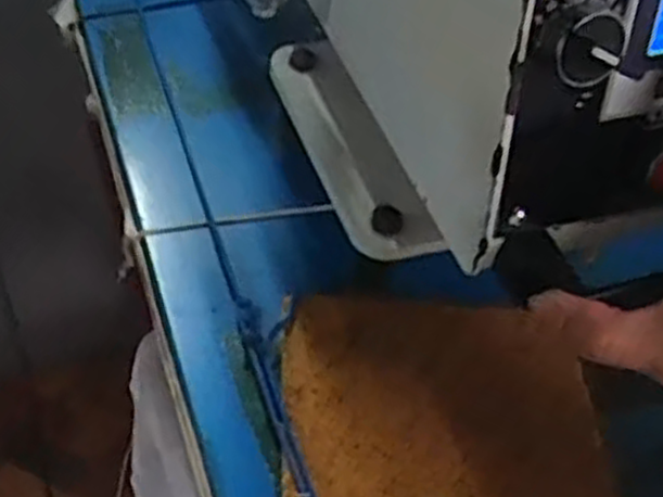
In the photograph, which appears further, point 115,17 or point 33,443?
point 33,443

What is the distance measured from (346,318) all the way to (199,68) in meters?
0.279

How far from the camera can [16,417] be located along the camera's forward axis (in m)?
1.373

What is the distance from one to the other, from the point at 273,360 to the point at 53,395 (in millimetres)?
1041

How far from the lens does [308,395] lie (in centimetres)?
45.7

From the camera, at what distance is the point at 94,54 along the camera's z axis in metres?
0.654

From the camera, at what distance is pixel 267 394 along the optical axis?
0.456 meters

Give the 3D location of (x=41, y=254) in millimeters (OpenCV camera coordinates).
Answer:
(-476, 9, 1314)

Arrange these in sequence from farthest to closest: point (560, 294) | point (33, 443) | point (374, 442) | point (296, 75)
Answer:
point (33, 443)
point (296, 75)
point (374, 442)
point (560, 294)

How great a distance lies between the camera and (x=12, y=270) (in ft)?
4.340

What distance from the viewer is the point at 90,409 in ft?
4.610

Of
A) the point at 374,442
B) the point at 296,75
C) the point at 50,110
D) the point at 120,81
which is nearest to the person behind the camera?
the point at 374,442

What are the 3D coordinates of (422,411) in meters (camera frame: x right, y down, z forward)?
(0.049, 0.089, 0.457)

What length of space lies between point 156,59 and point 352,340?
31.0cm

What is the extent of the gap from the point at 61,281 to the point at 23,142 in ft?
0.850

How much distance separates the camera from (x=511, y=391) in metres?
0.468

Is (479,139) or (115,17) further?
(115,17)

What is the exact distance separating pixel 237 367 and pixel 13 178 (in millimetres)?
895

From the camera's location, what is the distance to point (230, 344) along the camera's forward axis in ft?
1.566

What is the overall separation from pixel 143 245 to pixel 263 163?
0.113 meters

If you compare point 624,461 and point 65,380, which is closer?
point 624,461

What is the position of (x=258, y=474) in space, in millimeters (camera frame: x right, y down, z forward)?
(-38, 120, 432)

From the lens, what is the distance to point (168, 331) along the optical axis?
498mm
